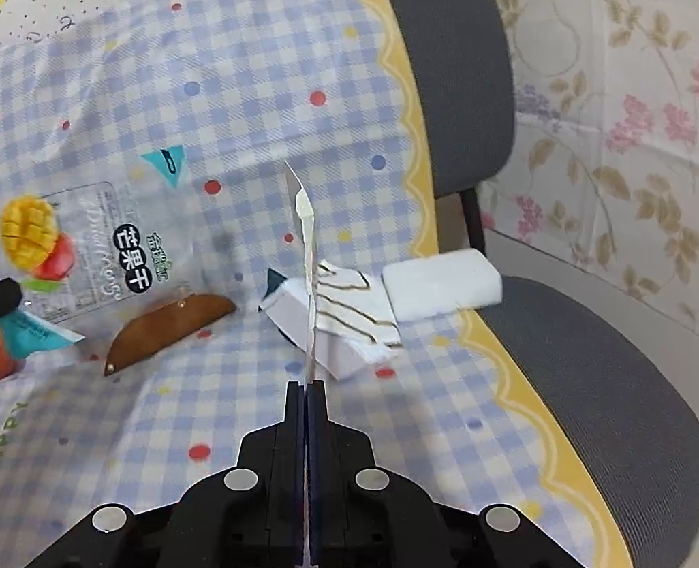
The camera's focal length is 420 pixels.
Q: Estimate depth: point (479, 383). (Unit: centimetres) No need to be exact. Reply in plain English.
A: Point (479, 383) is at a depth of 29 cm.
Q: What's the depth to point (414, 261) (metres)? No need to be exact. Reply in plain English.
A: The estimated depth of point (414, 261) from the camera is 0.41 m.
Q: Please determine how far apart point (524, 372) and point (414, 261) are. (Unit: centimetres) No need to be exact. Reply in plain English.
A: The 3D distance between point (524, 372) and point (414, 261) comes to 16 cm.
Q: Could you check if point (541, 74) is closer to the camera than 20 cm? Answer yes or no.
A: No
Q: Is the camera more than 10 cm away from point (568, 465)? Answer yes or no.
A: Yes
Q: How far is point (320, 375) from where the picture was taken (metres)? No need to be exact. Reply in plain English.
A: Point (320, 375) is at a depth of 0.32 m.
